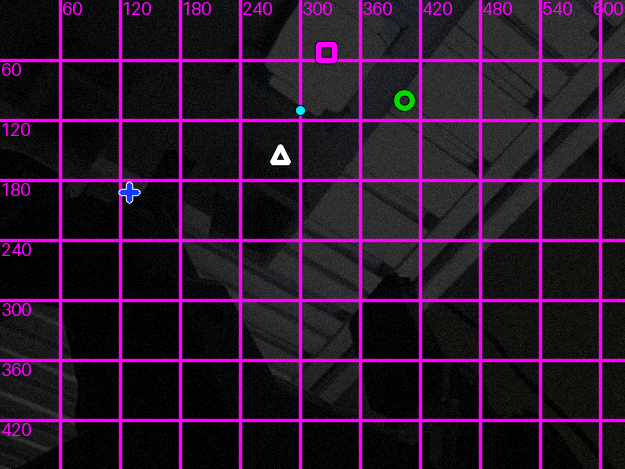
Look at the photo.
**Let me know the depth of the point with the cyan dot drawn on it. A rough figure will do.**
0.25 m

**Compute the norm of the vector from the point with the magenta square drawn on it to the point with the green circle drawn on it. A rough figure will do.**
0.06 m

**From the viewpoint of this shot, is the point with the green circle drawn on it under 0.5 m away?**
Yes

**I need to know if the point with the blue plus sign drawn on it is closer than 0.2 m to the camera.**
Yes

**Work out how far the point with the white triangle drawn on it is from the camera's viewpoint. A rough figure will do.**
0.27 m

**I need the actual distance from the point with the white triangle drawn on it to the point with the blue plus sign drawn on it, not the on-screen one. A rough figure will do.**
0.16 m

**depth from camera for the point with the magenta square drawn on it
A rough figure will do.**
0.23 m

